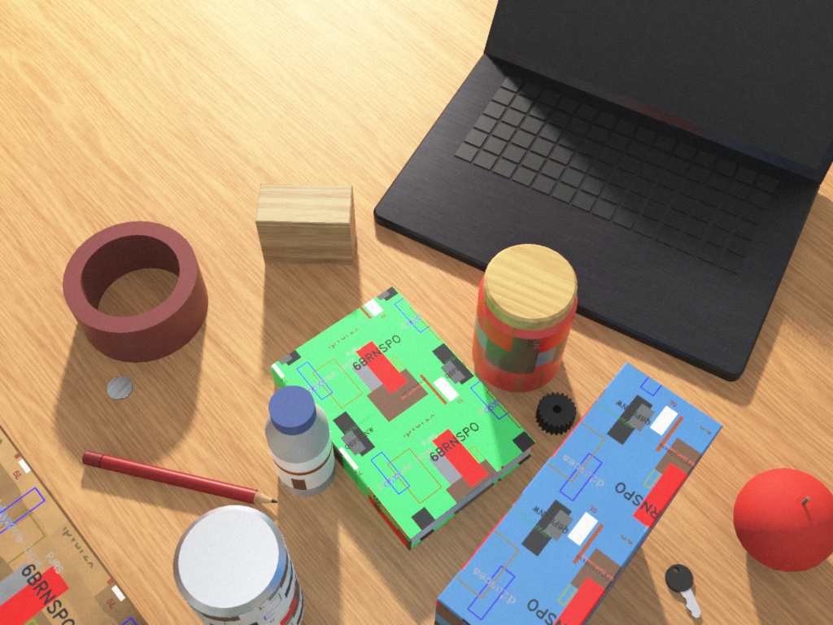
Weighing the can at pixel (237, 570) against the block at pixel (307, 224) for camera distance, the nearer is the can.
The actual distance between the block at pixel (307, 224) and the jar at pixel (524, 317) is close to 204 millimetres.
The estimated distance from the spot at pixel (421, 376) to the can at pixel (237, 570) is 227 millimetres.
